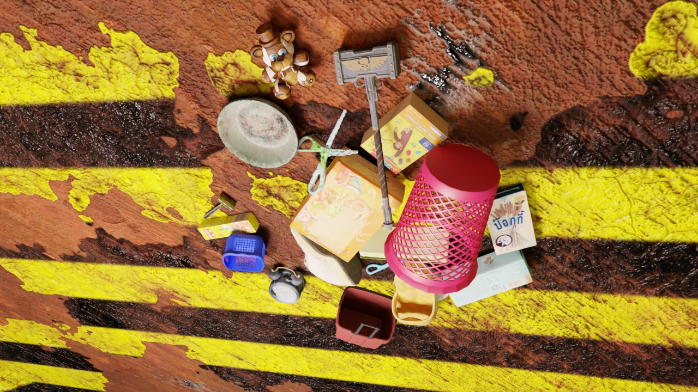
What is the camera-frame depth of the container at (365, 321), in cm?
121.8
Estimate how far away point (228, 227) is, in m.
1.153
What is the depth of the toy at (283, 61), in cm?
81.2
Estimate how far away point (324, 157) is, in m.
0.891
